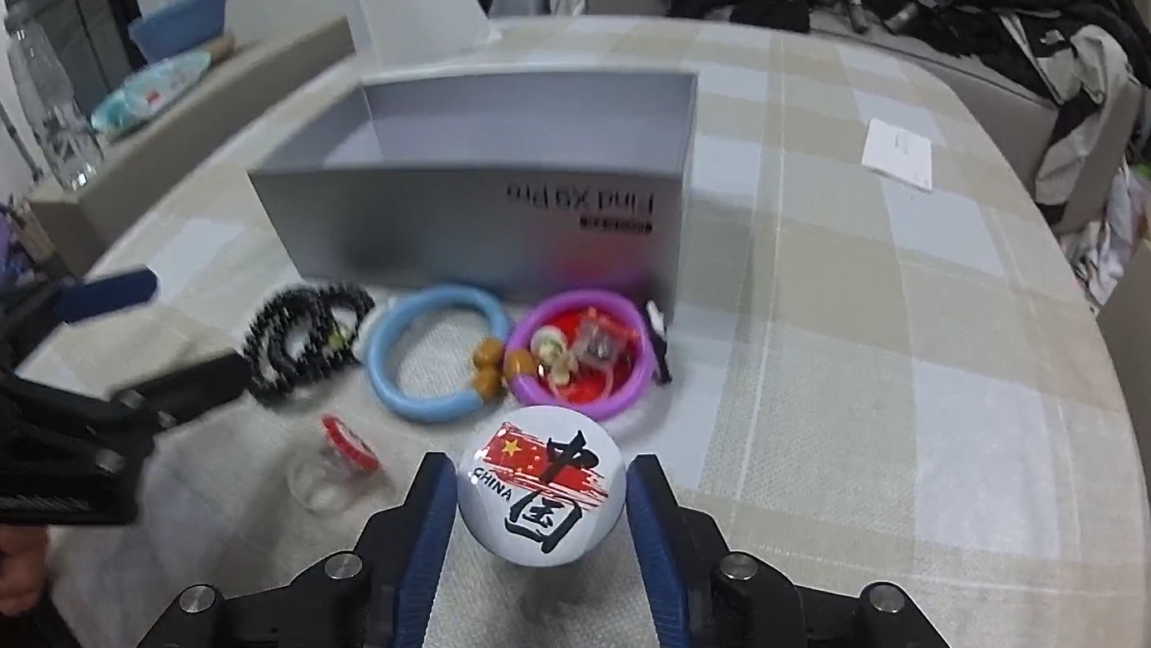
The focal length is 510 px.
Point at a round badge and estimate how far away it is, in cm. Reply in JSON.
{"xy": [539, 472], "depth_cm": 11.5}
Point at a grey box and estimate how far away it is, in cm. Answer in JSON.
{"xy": [521, 184], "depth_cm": 15.9}
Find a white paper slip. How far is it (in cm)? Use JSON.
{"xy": [893, 151], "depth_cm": 26.1}
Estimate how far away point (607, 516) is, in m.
0.11
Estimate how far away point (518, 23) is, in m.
0.52
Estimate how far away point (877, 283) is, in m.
0.19
